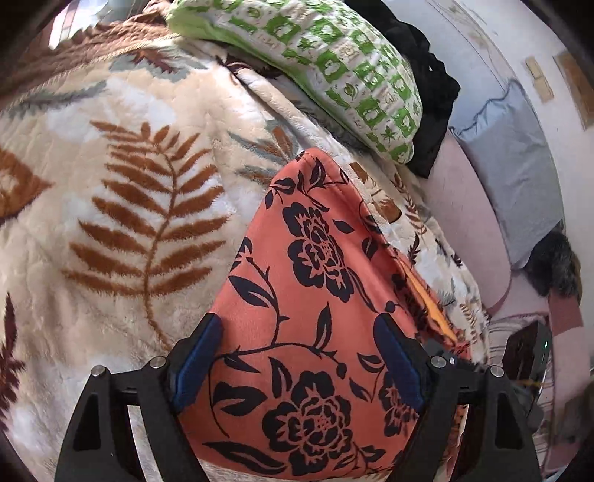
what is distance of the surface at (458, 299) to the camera About 47.9 cm
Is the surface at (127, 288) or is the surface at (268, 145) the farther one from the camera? The surface at (268, 145)
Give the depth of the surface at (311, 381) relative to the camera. About 12.5 cm
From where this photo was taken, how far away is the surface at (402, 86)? About 26.1 cm
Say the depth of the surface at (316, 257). About 16.4 cm
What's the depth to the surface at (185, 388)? About 6.6 cm
